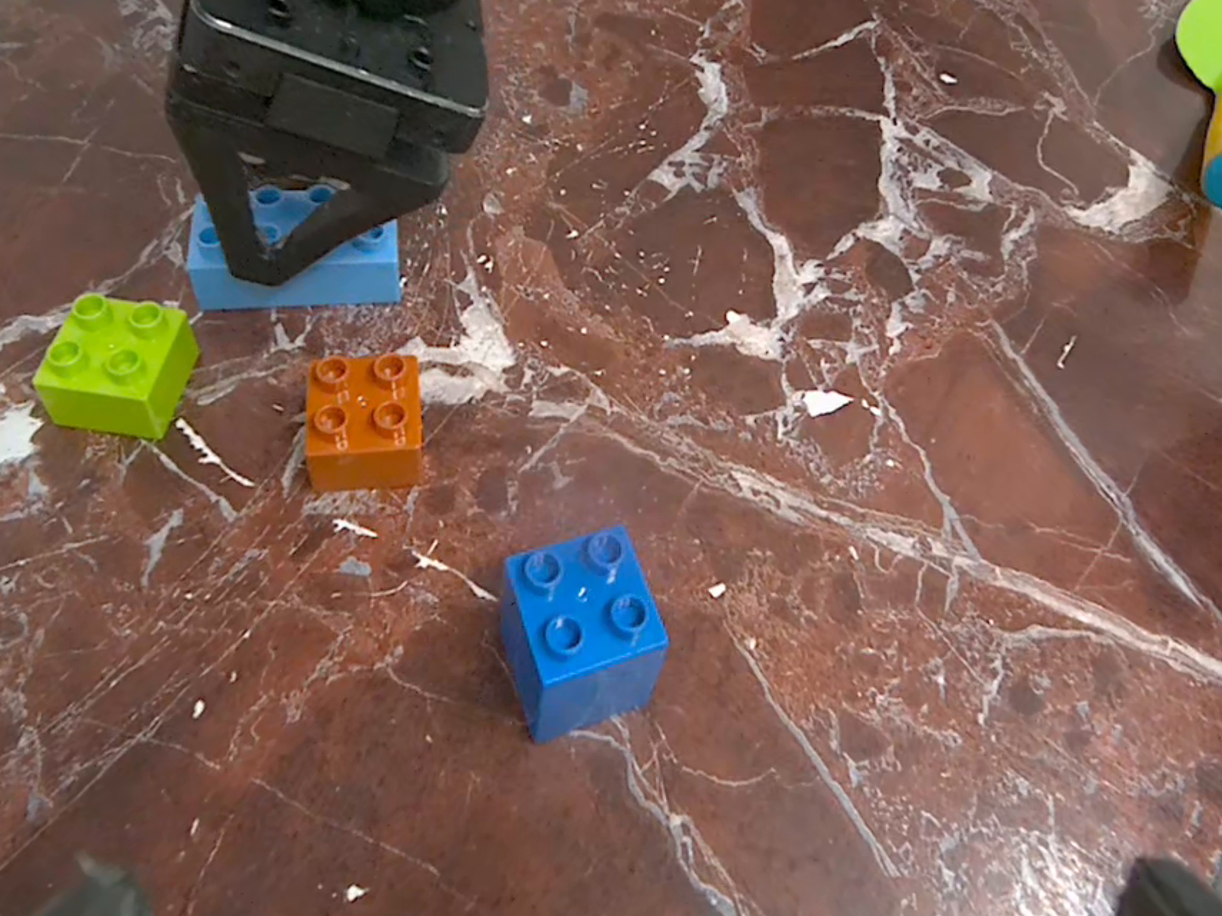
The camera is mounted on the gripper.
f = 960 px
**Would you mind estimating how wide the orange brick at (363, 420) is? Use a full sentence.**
The breadth of the orange brick at (363, 420) is about 3.2 centimeters.

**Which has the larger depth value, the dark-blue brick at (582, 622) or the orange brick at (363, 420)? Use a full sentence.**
As for the dark-blue brick at (582, 622) and the orange brick at (363, 420), the farther away is the orange brick.

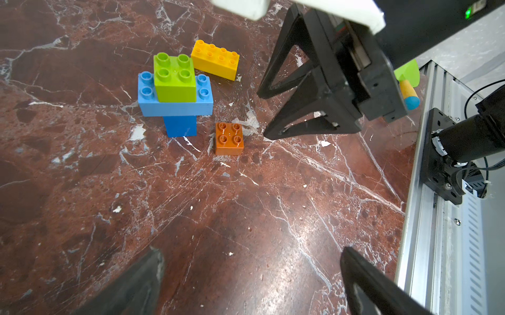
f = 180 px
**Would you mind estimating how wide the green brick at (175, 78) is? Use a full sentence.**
The breadth of the green brick at (175, 78) is about 3.1 centimeters.

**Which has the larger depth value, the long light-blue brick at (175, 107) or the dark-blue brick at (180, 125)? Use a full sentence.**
As for the long light-blue brick at (175, 107) and the dark-blue brick at (180, 125), the farther away is the dark-blue brick.

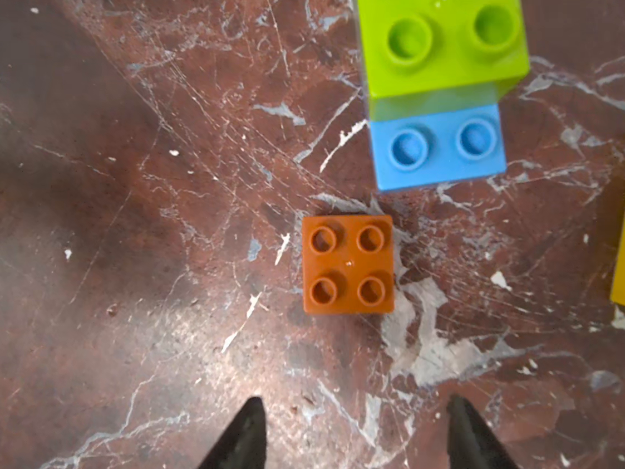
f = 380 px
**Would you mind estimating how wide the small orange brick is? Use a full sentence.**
The breadth of the small orange brick is about 3.2 centimeters.

